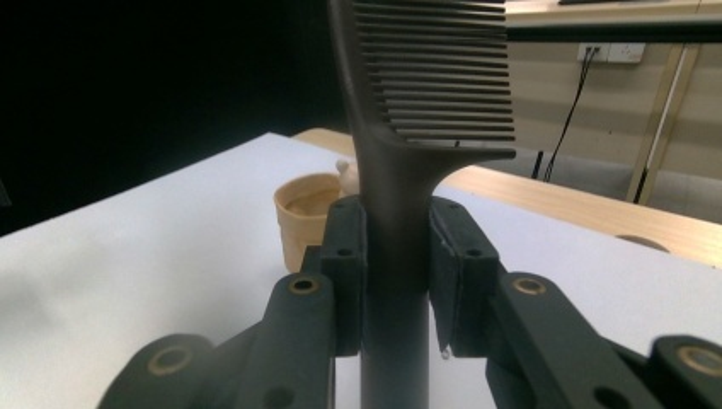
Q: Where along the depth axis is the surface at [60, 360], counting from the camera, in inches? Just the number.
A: 10.7
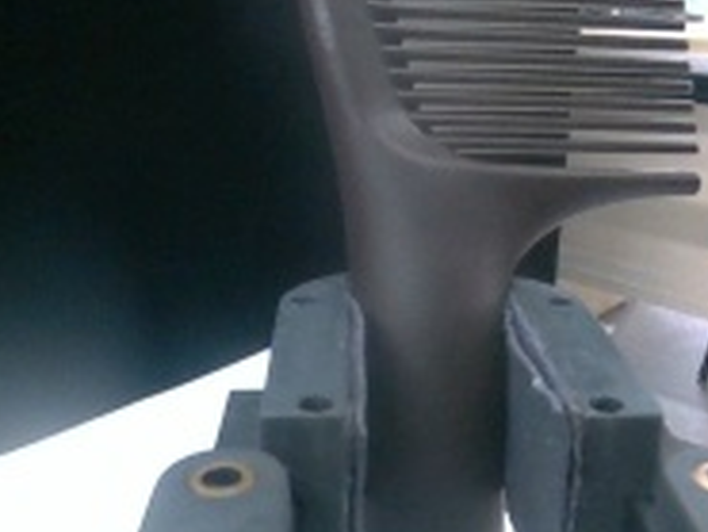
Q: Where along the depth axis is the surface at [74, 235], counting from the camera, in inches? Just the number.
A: 45.0
